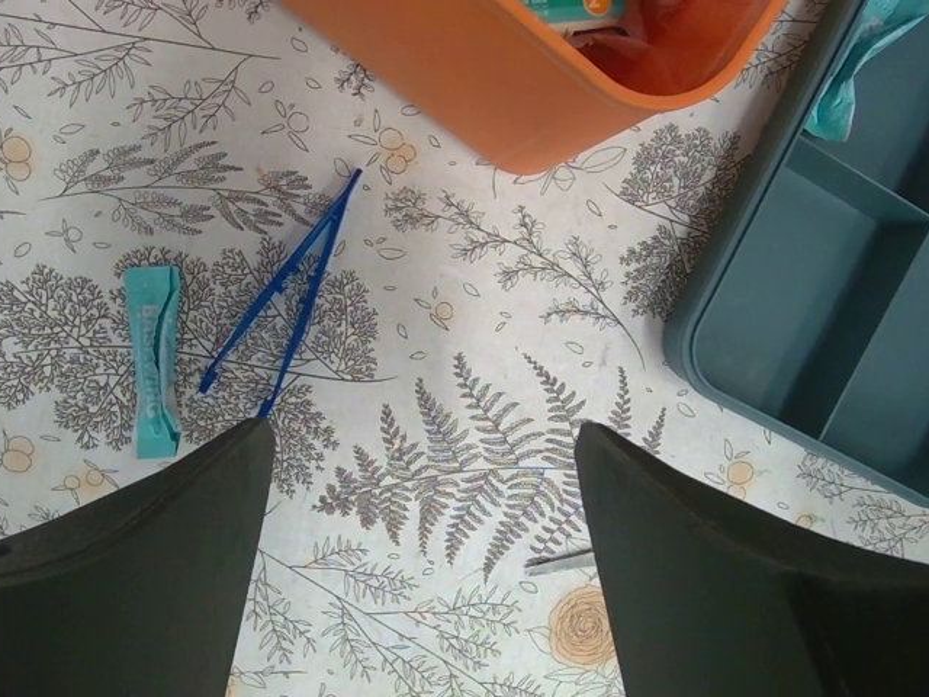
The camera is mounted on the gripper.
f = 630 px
Is the teal packet located at (153, 282) less than 8 centimeters from where the fingers end?

Nope

how far do I still have to push forward to be even with the tray located at (857, 325)
[cm] Answer in a sentence.

In the pointing direction, the distance still to close between the jaws and the tray located at (857, 325) is 10.2 centimeters.

Forward gap along the gripper's pointing direction between gripper tips and the orange box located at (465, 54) (cm)? Answer in a sentence.

Depth-wise, along the approach, the orange box lies in front of the fingers by 8.6 centimeters.

Please check if the fingers are aligned to the orange box within 3 centimeters.

Nope

